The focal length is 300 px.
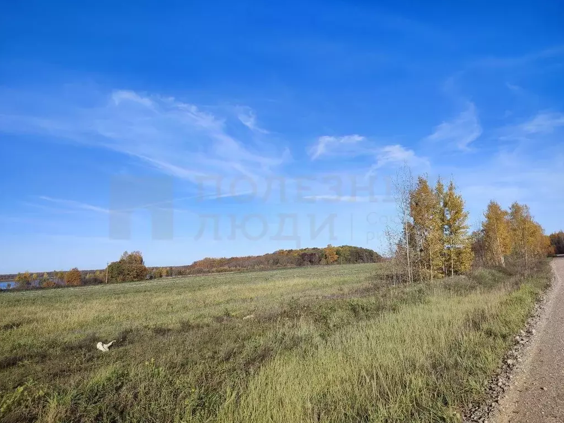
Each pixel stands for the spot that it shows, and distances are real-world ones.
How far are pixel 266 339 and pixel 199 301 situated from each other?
13.4 metres

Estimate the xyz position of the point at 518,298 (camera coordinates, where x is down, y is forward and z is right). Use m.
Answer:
(3.68, 12.77, 9.97)

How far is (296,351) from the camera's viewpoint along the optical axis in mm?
7554

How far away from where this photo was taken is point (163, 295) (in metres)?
26.5

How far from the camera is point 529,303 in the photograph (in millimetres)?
12049

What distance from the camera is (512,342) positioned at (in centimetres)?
739

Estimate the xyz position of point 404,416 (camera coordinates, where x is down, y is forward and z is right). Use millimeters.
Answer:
(2915, 4296, 1746)

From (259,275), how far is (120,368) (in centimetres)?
5226

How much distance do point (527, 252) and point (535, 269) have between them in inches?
558

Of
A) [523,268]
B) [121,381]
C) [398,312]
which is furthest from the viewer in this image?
[523,268]

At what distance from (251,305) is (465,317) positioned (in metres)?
10.5

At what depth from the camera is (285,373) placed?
5668 millimetres

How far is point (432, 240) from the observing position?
23695mm

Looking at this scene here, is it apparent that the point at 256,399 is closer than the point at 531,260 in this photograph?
Yes

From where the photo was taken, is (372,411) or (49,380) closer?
(372,411)

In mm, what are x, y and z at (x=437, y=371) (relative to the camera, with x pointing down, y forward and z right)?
(3048, 5758, 2964)

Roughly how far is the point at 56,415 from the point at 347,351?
18.0 ft

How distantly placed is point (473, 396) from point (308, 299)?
13.7 meters

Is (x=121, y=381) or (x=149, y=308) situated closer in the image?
(x=121, y=381)

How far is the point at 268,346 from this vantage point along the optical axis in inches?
328

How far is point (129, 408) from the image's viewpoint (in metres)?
4.97

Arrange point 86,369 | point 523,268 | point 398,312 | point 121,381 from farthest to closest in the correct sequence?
point 523,268
point 398,312
point 86,369
point 121,381

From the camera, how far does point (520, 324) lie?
8.92m
